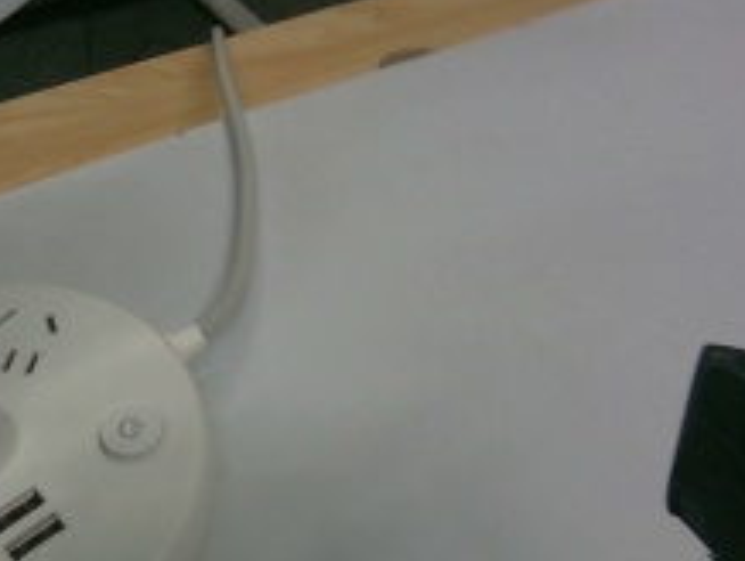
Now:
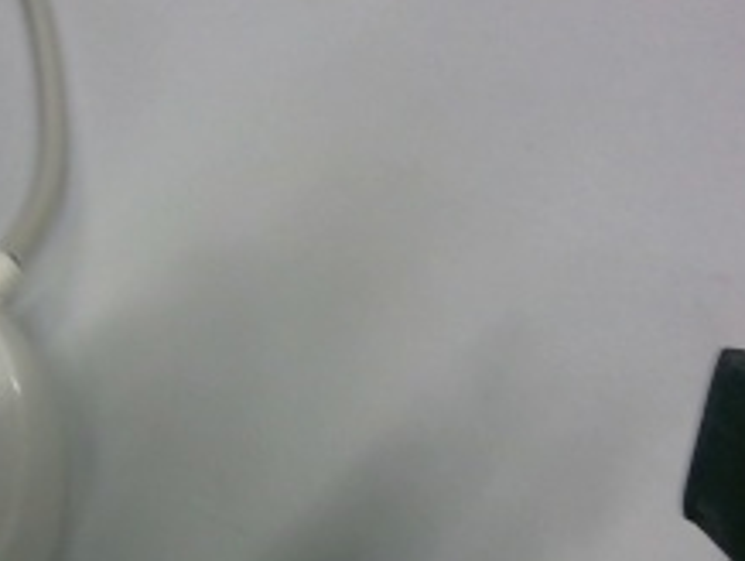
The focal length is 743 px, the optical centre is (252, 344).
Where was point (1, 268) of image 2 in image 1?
[193, 338]
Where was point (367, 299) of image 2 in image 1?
[492, 436]
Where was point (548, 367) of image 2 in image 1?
[653, 528]
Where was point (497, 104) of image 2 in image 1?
[620, 306]
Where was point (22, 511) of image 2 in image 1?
[184, 526]
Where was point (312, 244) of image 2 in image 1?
[448, 383]
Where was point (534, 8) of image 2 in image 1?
[658, 240]
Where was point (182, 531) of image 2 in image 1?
out of view
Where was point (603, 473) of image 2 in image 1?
out of view
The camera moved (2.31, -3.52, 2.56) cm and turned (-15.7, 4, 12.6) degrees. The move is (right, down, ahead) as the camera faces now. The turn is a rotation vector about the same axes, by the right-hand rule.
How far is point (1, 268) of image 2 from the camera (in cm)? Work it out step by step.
Same point in image 1: (193, 338)
Lens distortion: small
Without the rotation = (193, 338) rotated by (15.7, -4, -12.6) degrees = (114, 149)
Parallax in y = 149 - 268 = -119 px
Pixels from centre = 149 - 344 = -195 px
Depth = (focal length * move down - pixels from centre * move ahead) / parallax = (743 * (-3.52) - (-195) * 2.56) / (-119) = (-2615.36 - (-499.2)) / (-119) = -2116.16 / (-119) = 17.8 cm
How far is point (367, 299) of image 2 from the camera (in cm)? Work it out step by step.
Same point in image 1: (492, 436)
Lens distortion: small
Without the rotation = (492, 436) rotated by (15.7, -4, -12.6) degrees = (430, 184)
Parallax in y = 184 - 299 = -115 px
Pixels from centre = 184 - 344 = -160 px
Depth = (focal length * move down - pixels from centre * move ahead) / parallax = (743 * (-3.52) - (-160) * 2.56) / (-115) = (-2615.36 - (-409.6)) / (-115) = -2205.76 / (-115) = 19.2 cm
